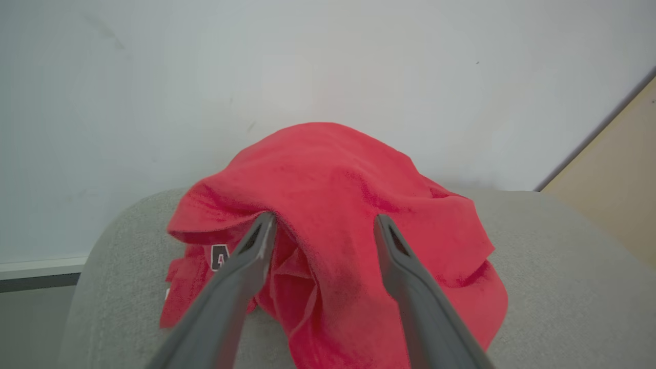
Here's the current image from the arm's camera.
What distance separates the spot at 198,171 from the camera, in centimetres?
37.6

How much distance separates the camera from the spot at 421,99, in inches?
16.8

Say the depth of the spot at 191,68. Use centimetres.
28.3

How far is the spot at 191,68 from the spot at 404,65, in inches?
11.5

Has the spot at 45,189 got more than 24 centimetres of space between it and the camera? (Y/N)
Y.

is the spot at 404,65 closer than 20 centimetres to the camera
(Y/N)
N.

